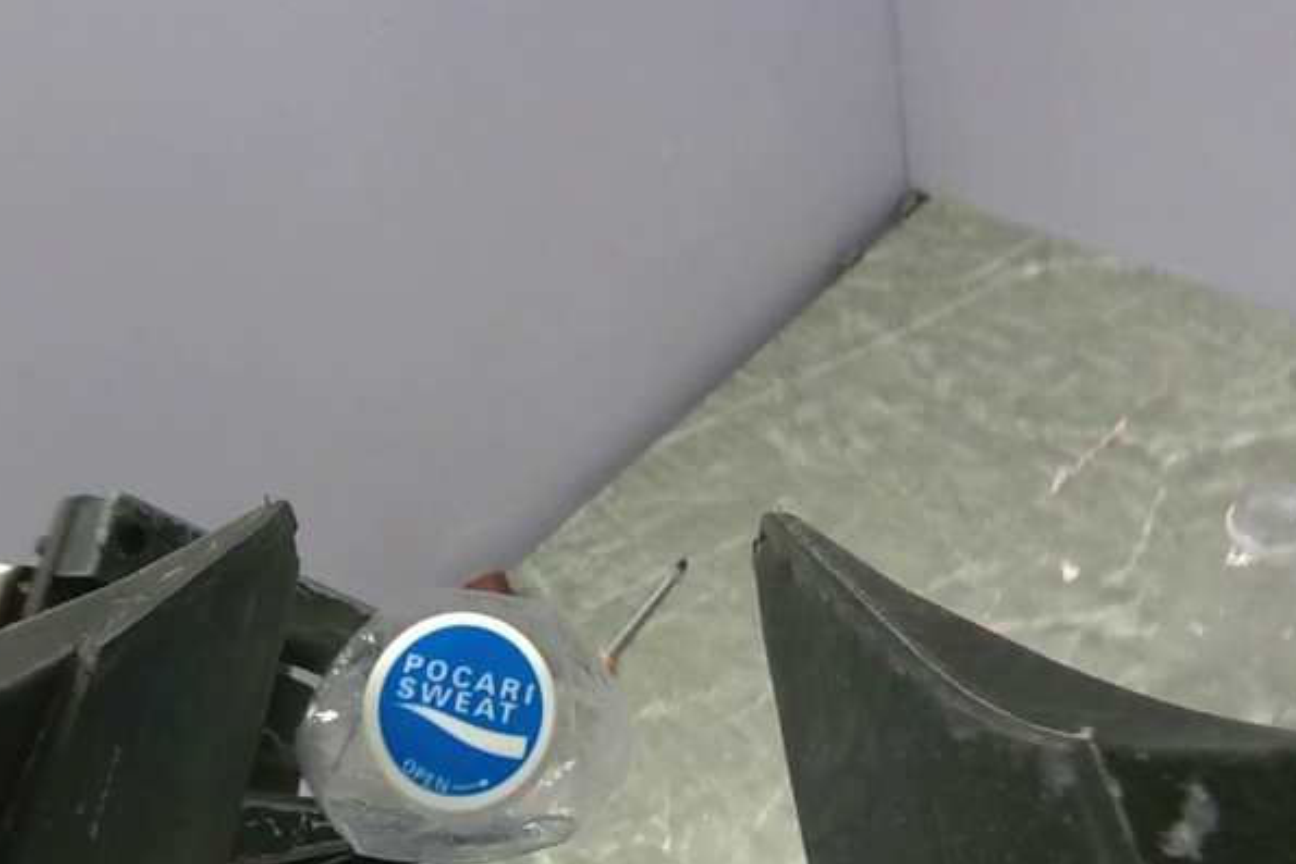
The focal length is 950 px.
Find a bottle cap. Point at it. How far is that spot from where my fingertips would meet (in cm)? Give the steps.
Where the fingertips would meet: at (520, 528), depth ≈ 14.9 cm
Bottle cap: at (460, 684), depth ≈ 14.0 cm
Ahead = object depth - fingertip depth = 14.0 - 14.9 = -0.9 cm
Right of the fingertips ≈ -0.9 cm
Down from the fingertips ≈ 2.2 cm
Straight-line distance = sqrt(ahead^2 + right^2 + down^2) = sqrt((-0.9)^2 + (-0.9)^2 + 2.2^2) = 2.5 cm
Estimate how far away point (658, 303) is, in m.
0.80
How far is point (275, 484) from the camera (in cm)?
66.3
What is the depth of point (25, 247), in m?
0.51
